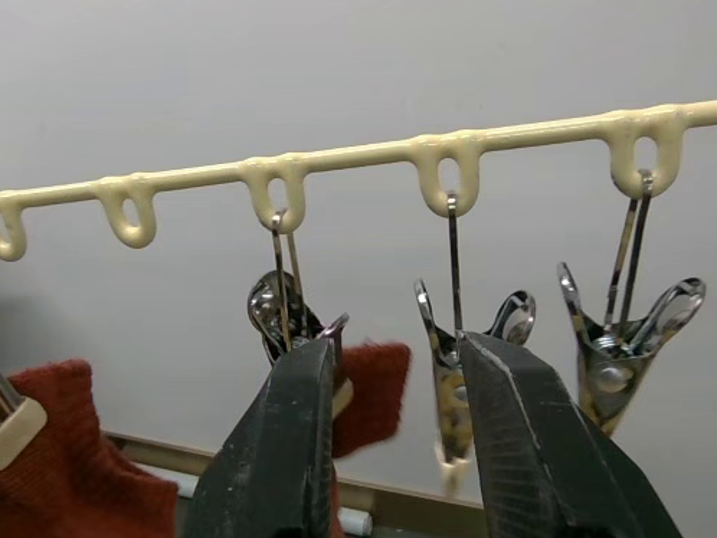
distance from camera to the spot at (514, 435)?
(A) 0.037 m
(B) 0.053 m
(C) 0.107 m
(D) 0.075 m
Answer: (D)
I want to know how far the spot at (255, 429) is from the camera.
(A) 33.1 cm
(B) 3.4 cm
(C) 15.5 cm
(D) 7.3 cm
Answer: (D)
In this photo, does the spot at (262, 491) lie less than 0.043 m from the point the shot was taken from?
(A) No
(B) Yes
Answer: (A)
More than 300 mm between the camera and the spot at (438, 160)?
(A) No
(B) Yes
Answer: (A)
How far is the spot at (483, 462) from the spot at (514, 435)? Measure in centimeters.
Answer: 1.6 cm
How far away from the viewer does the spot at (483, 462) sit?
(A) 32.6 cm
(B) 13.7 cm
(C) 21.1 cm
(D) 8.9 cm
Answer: (D)
